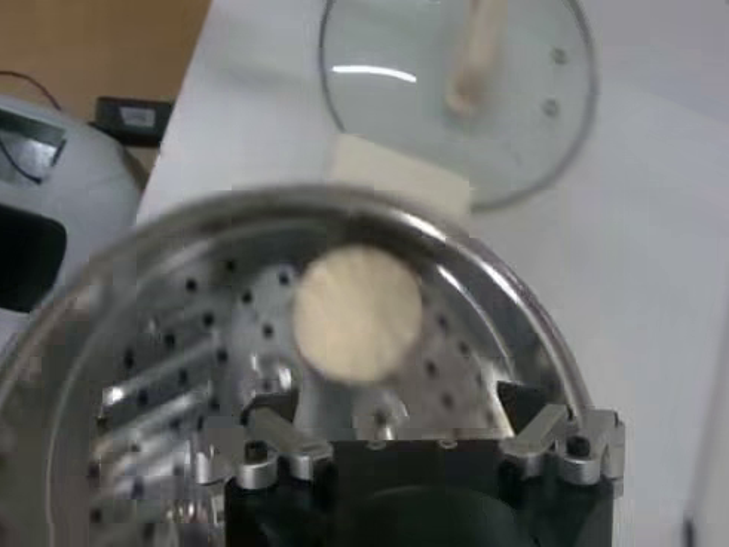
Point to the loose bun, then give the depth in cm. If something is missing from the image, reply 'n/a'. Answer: <355, 314>, 27 centimetres
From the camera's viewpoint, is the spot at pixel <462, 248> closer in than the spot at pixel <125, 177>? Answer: Yes
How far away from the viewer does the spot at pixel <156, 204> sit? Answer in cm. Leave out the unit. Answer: 44
